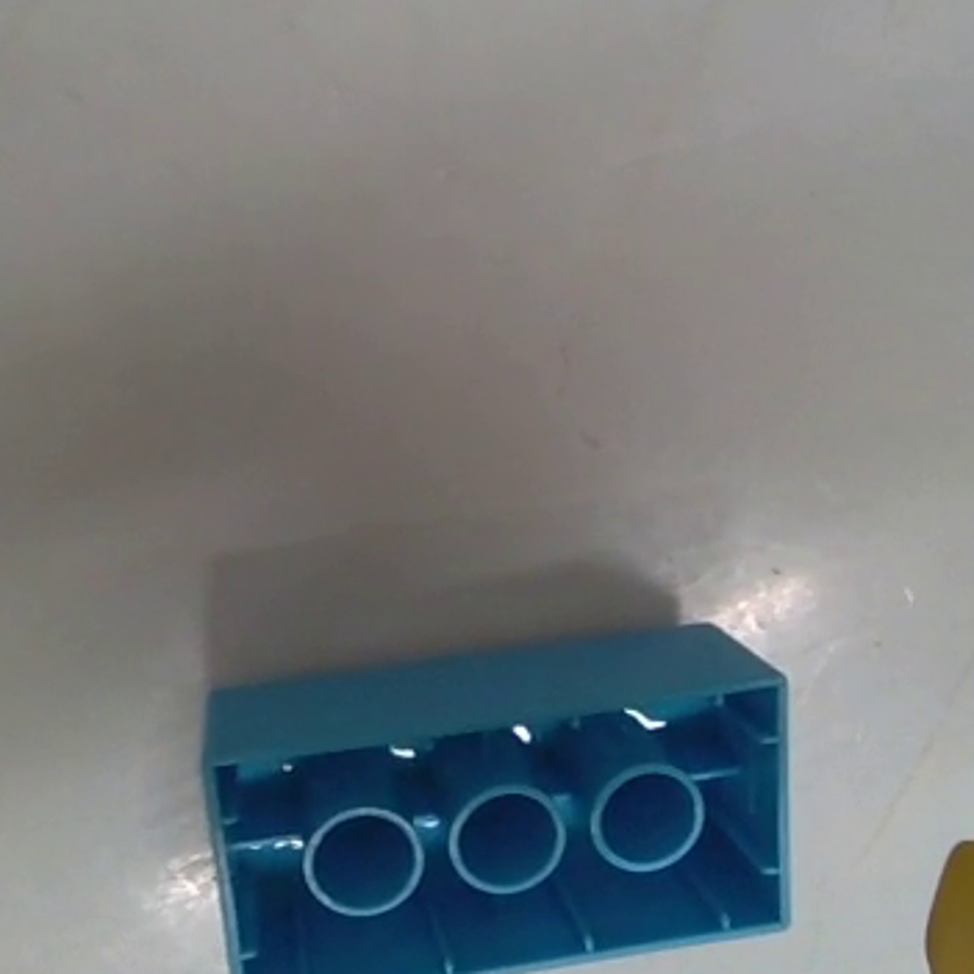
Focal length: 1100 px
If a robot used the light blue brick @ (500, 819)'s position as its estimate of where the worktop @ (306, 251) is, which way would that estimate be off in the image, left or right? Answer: right
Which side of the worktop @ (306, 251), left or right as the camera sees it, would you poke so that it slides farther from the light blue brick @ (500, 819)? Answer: right
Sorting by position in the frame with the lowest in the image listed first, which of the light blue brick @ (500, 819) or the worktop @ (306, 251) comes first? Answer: the light blue brick
